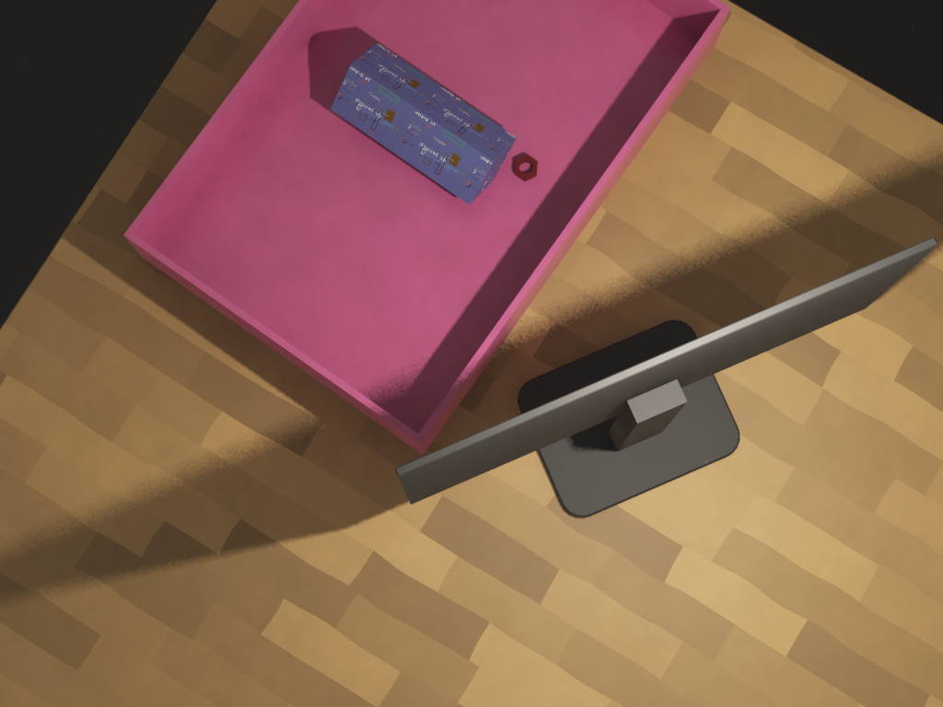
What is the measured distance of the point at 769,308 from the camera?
1733mm

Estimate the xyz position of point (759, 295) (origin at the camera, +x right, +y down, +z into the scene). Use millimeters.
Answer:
(333, -68, 2216)

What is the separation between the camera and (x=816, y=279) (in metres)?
2.218

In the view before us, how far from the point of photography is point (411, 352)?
2204 millimetres

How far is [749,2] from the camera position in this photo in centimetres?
303.4

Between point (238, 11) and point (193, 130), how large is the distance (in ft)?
0.503

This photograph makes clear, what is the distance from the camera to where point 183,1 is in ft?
9.967

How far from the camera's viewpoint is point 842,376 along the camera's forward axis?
2201mm

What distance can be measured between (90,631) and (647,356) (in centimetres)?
70.4

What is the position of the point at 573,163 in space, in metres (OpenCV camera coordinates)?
(0.119, -0.222, 2.238)

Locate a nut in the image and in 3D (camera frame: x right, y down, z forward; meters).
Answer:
[526,160], at (0.064, -0.224, 2.229)

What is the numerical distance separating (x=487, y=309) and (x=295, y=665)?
459 millimetres

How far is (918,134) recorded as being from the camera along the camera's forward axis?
2245 millimetres

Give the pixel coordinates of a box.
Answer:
[422,122]

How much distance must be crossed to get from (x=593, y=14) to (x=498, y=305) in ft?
1.205

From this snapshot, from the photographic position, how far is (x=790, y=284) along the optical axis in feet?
7.276
